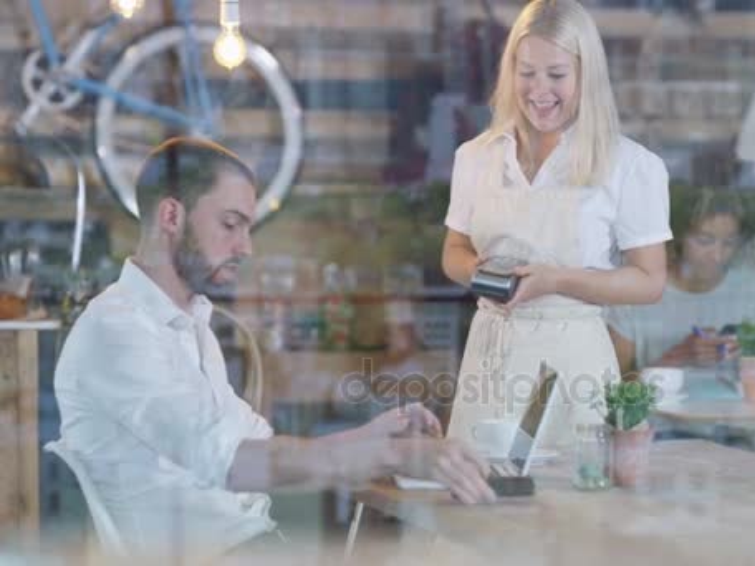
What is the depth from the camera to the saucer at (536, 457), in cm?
291.0
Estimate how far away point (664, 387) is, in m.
4.574
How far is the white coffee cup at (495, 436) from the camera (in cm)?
286.5
